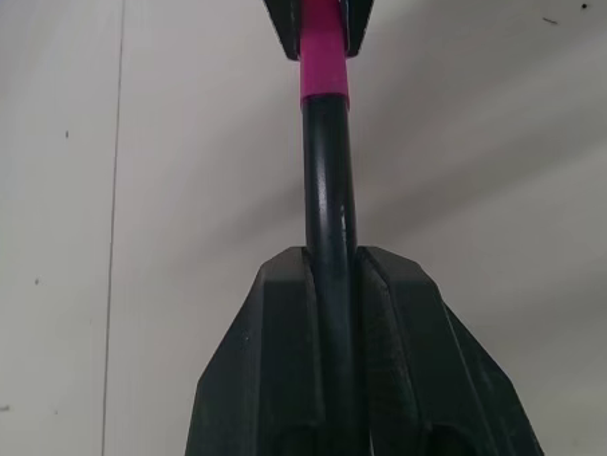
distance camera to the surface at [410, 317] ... 7.1 centimeters
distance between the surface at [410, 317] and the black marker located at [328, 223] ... 2.9 centimeters
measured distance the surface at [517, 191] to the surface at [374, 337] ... 10.0 centimeters
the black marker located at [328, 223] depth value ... 9.5 centimeters
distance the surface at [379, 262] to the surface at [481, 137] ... 10.3 centimeters
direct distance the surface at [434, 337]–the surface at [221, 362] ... 2.8 centimeters
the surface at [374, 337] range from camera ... 7.7 centimeters
